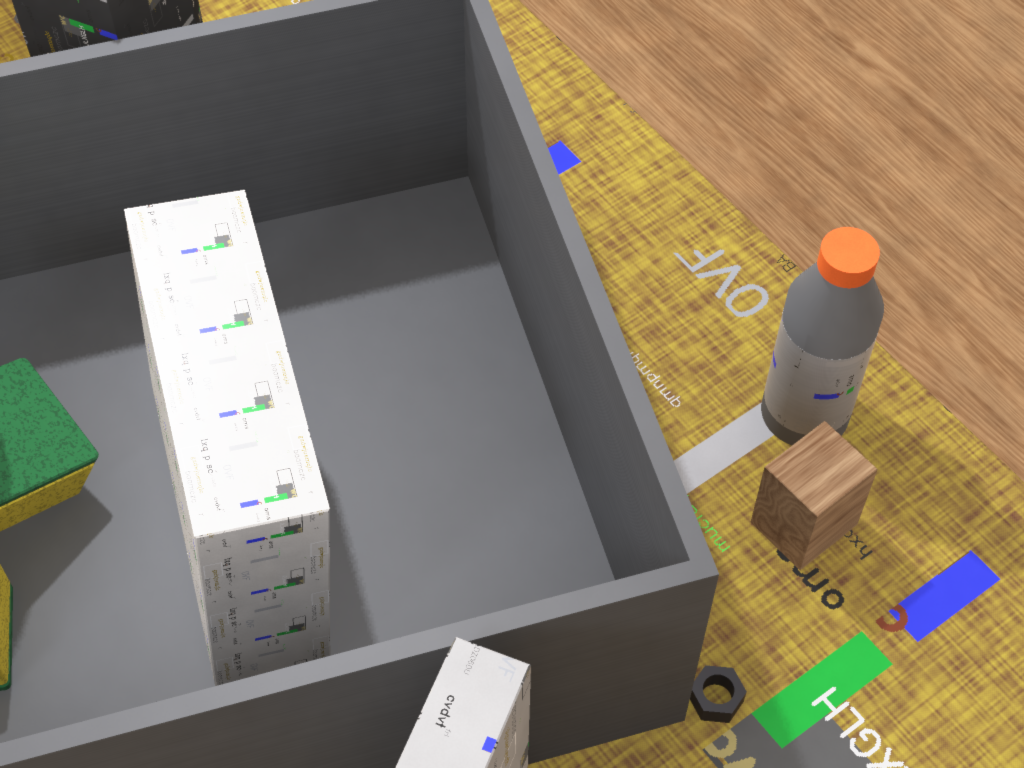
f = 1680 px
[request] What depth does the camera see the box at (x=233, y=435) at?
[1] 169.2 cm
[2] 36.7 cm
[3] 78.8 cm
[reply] 3
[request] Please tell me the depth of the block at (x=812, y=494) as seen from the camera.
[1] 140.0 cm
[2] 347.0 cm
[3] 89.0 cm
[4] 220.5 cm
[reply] 3
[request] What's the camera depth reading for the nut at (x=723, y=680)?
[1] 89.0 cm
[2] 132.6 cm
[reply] 1
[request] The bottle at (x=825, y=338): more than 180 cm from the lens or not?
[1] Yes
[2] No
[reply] 2
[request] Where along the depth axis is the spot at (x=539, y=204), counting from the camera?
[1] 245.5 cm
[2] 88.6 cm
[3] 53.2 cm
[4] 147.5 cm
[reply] 2
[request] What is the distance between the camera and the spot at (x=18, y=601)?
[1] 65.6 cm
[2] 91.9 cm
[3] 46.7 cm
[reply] 2
